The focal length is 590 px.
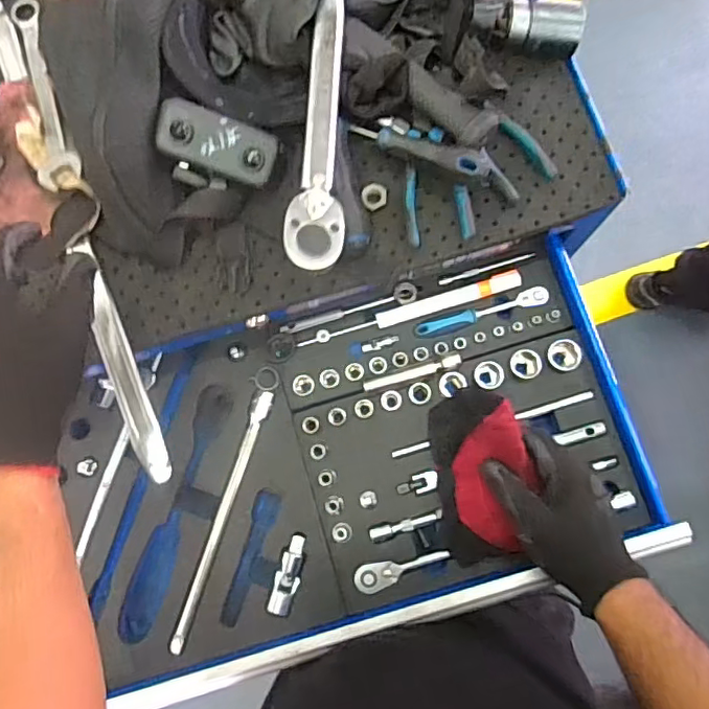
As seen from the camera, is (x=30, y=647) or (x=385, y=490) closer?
(x=30, y=647)

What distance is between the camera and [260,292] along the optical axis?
505 mm

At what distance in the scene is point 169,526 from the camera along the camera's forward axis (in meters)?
0.564

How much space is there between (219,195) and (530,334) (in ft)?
1.005

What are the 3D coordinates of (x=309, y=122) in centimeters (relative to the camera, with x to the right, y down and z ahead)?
(-3.6, -18.5, 47.3)

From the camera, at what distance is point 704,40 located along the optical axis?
143.4cm

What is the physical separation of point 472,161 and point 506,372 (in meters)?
0.195

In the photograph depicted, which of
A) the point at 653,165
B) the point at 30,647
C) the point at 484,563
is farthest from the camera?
the point at 653,165

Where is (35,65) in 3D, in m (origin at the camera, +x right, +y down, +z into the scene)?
(-0.292, -0.264, 0.541)

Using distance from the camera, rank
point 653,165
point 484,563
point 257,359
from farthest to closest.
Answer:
point 653,165
point 257,359
point 484,563

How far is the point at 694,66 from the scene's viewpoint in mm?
1470

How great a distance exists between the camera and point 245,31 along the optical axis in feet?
1.735

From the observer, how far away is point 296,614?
53.1cm

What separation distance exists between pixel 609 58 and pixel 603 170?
130.2 centimetres

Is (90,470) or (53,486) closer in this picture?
(53,486)

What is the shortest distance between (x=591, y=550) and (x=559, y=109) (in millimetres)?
372

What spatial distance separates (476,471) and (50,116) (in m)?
0.481

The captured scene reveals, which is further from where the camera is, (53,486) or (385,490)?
(385,490)

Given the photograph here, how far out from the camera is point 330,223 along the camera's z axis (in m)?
0.450

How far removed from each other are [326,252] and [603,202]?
0.242 metres

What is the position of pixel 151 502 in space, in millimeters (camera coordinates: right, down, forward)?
(-193, 140, 561)

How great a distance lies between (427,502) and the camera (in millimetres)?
547

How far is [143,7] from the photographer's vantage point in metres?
0.477
